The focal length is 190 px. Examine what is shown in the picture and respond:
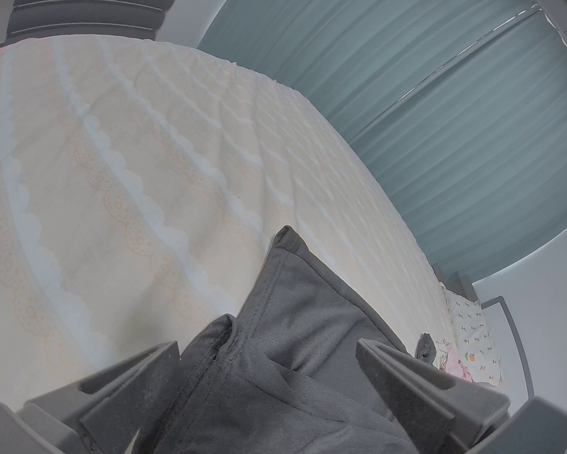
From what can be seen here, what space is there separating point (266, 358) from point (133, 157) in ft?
0.619

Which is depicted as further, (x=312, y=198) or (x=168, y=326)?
(x=312, y=198)

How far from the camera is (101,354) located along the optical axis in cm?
5.9

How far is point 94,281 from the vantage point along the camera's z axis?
7.4 centimetres

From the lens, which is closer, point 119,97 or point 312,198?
point 119,97

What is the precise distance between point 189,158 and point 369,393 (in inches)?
12.46

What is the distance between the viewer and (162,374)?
60 mm

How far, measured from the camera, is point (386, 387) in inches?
2.36

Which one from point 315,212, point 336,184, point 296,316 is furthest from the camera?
point 336,184

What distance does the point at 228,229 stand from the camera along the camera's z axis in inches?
6.31

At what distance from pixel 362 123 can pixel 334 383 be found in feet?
5.055

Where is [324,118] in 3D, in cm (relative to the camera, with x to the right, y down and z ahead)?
(23.9, -61.8, 104.3)

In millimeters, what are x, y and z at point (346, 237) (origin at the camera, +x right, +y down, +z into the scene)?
(105, 17, 320)

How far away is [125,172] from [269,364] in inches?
6.96

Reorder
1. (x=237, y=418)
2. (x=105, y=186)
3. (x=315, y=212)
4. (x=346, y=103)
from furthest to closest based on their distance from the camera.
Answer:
(x=346, y=103) → (x=315, y=212) → (x=105, y=186) → (x=237, y=418)

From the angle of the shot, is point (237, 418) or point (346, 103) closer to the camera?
point (237, 418)

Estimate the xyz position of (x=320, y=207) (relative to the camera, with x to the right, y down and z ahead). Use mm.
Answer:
(58, -31, 308)

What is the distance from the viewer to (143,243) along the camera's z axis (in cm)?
10.6

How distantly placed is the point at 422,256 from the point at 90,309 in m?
1.413

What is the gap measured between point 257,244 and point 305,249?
0.049m

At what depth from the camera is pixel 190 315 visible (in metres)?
0.104

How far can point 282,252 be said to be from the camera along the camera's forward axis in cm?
17.6

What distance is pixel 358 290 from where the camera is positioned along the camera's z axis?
0.852 feet
